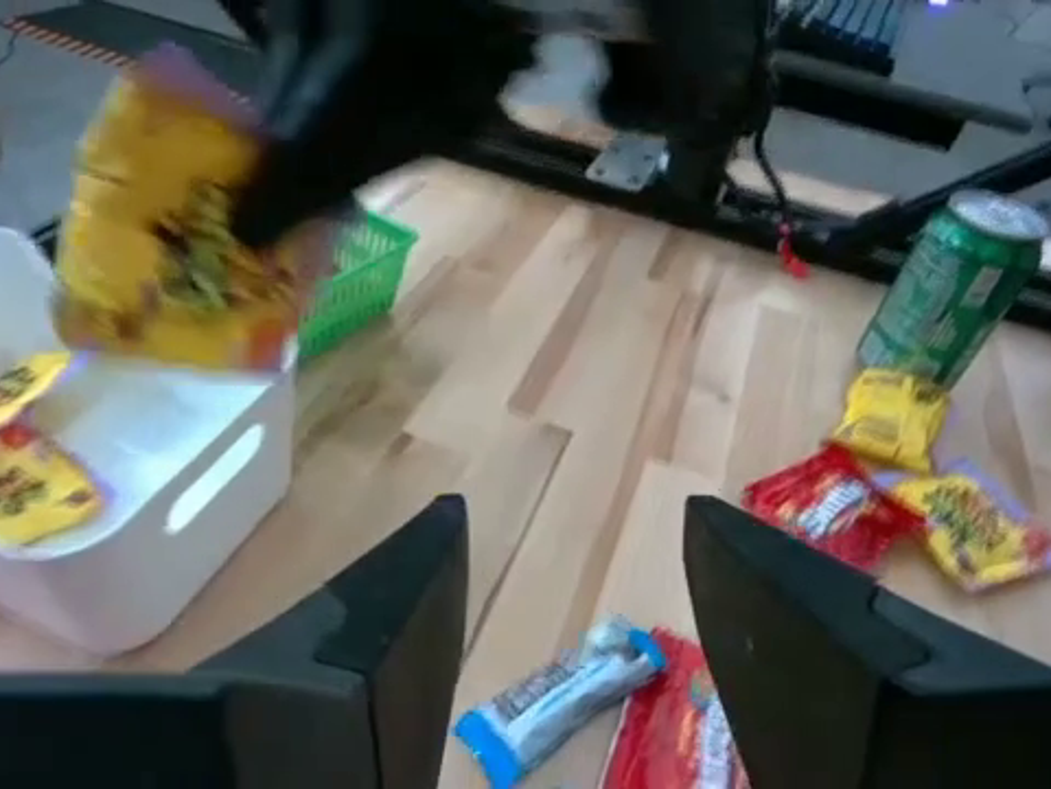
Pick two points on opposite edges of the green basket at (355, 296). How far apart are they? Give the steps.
Real size ≈ 8.9 cm
Edges: (330, 348), (391, 222)
Apparent size = √((391 - 330)² + (348 - 222)²) = 140 px
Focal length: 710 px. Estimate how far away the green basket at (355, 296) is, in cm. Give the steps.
Depth = focal length · real size / apparent size = 710 · 8.9 / 140 = 45.1 cm
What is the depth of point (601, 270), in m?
0.543
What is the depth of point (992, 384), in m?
0.493
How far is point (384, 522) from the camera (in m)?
0.347
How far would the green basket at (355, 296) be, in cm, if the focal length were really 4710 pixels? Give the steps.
Depth = focal length · real size / apparent size = 4710 · 8.9 / 140 = 299.4 cm
